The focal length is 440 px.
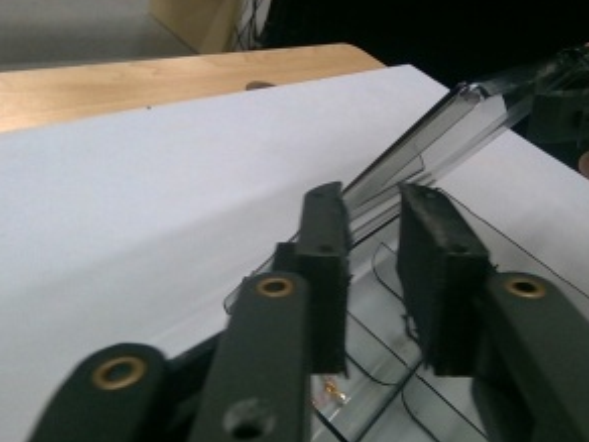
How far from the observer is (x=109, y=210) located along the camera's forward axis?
0.253m

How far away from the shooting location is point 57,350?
0.190m

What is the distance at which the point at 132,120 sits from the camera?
1.047 feet

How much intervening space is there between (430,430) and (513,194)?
0.278 metres

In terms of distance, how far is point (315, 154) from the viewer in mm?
357

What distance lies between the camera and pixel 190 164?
302 millimetres

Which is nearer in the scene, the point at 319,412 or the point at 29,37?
the point at 319,412

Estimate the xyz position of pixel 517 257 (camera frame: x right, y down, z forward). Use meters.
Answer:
(0.177, 0.029, 0.335)

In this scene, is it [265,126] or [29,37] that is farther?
[29,37]

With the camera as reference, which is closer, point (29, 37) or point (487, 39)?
point (487, 39)

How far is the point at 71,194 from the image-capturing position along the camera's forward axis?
0.253 metres

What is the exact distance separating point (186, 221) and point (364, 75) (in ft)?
1.103

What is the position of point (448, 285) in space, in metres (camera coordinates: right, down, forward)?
(0.026, 0.011, 0.073)

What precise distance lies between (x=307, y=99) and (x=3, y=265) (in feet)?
0.961

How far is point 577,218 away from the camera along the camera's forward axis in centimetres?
40.7

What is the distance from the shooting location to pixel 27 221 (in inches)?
9.15

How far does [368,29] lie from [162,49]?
104.7 centimetres

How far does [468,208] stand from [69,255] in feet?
0.977

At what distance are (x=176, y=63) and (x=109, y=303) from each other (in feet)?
1.000

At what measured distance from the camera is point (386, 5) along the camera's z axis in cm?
114.4

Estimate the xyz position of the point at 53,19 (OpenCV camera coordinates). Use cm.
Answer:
(-96.9, -81.6, 181.9)

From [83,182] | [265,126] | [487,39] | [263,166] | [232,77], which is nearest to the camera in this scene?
[83,182]

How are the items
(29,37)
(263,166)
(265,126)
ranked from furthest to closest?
(29,37)
(265,126)
(263,166)
